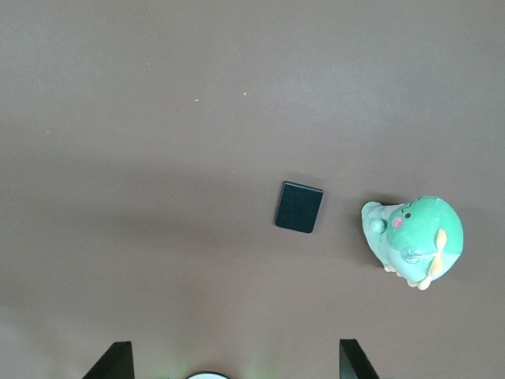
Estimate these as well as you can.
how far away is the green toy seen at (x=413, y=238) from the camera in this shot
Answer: approx. 47.8cm
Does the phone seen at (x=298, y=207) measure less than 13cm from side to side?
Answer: yes
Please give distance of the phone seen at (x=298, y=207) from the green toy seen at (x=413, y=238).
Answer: approx. 21.6cm
